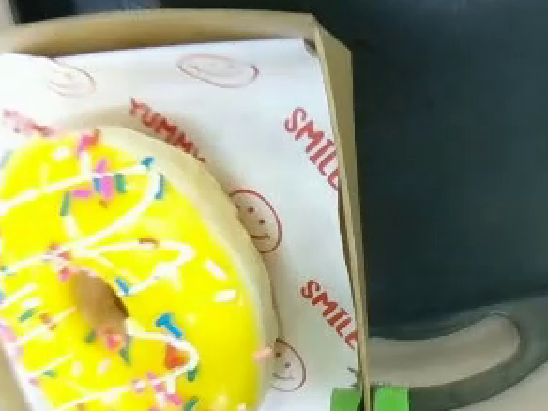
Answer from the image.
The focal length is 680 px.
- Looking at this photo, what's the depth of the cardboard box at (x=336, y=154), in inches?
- 5.5 inches.
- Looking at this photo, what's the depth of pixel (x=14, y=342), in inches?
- 6.9 inches.
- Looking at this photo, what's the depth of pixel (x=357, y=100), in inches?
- 11.3 inches.
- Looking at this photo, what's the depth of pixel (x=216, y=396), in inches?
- 6.2 inches.
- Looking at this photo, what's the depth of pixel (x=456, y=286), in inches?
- 12.4 inches.
